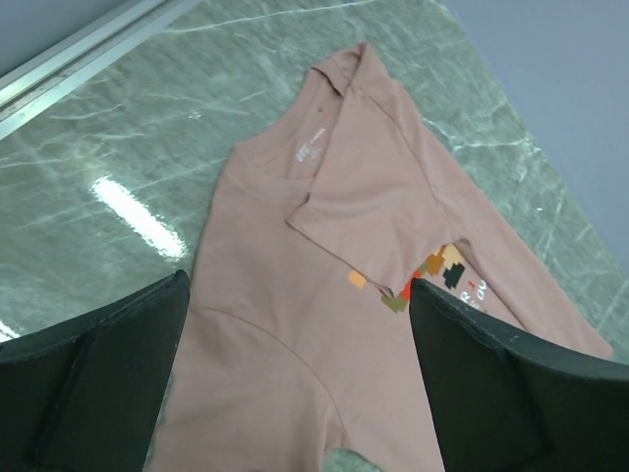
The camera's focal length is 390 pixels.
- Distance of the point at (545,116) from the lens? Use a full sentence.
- From the viewpoint of this photo, the point at (545,116) is 22.8 inches away.
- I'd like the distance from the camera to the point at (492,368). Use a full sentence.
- Looking through the camera, the point at (492,368) is about 3.2 inches away.
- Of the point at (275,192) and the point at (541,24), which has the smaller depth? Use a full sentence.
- Comparing how far the point at (275,192) and the point at (541,24) are from the camera, the nearer is the point at (275,192).
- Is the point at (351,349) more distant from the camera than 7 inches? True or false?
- true
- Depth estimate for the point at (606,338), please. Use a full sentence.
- In camera coordinates, the point at (606,338) has a depth of 25.8 inches.
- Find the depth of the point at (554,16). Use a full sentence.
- The distance between the lens and the point at (554,16) is 18.9 inches.
